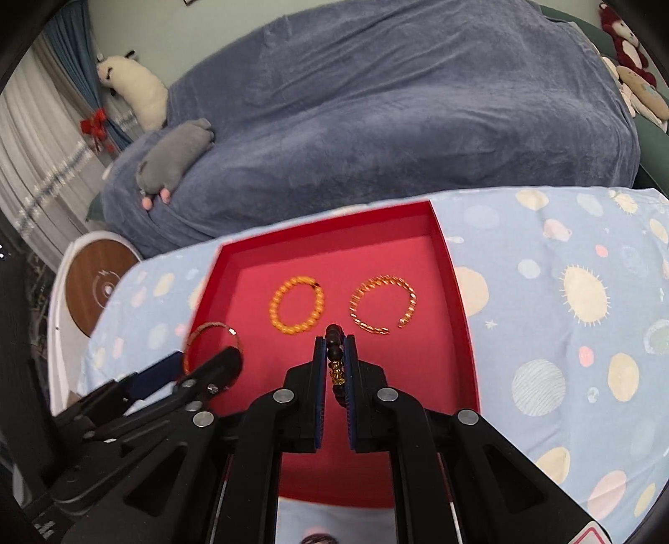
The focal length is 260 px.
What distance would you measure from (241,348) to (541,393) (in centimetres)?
27.8

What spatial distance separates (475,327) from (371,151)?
58.4 centimetres

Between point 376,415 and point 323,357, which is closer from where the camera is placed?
point 376,415

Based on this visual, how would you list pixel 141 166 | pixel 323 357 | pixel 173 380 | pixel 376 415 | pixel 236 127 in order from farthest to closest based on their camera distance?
1. pixel 236 127
2. pixel 141 166
3. pixel 173 380
4. pixel 323 357
5. pixel 376 415

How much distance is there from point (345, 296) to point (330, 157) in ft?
1.773

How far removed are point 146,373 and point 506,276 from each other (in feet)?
1.010

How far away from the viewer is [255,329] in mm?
261

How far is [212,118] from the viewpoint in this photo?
101.2 centimetres

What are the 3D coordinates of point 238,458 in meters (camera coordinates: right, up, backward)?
(-0.024, -0.044, -0.050)

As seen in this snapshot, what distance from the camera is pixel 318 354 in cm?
10.5

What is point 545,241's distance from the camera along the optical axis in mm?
208

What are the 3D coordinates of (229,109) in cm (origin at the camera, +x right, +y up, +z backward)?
(-51.3, 83.4, -97.6)

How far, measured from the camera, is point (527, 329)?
0.171 m

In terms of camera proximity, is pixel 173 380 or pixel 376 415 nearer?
pixel 376 415

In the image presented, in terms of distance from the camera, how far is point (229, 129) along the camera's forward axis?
1007 mm

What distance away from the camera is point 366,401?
7.8 centimetres

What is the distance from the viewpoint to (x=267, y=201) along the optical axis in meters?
0.762
